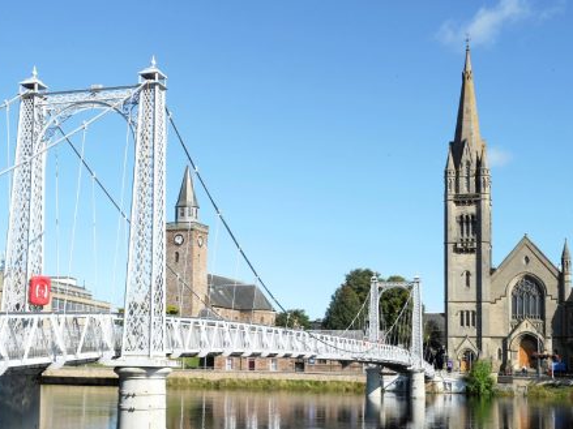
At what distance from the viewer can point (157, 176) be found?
101 feet

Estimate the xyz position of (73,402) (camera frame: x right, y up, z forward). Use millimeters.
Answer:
(-15497, -13702, 68685)

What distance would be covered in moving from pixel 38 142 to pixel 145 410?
32.5ft

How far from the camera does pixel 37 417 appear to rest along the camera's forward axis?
32.1 meters

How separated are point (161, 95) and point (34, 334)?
9531mm

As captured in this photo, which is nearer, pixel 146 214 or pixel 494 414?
pixel 146 214

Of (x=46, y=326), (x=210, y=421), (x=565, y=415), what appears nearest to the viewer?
(x=46, y=326)

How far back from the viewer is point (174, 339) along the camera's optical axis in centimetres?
3440

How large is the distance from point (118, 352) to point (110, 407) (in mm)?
35704

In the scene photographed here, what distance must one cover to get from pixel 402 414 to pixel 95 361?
42708 mm

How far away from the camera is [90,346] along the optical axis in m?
30.3

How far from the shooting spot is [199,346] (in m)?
37.5

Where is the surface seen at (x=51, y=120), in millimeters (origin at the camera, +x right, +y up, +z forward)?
(-8171, 3271, 32757)

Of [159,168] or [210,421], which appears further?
[210,421]

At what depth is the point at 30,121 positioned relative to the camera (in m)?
32.5

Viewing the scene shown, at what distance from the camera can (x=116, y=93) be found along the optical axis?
3222 centimetres

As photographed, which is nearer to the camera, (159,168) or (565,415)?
(159,168)

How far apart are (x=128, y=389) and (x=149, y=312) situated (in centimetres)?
254

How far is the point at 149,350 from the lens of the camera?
30427 mm

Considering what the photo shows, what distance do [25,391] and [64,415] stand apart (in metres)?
27.0

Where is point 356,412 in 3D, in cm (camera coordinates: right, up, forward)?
(504, -1422, 6853)

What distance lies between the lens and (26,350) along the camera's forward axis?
25.3 meters

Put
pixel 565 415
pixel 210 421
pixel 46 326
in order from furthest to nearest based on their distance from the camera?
pixel 565 415 > pixel 210 421 > pixel 46 326
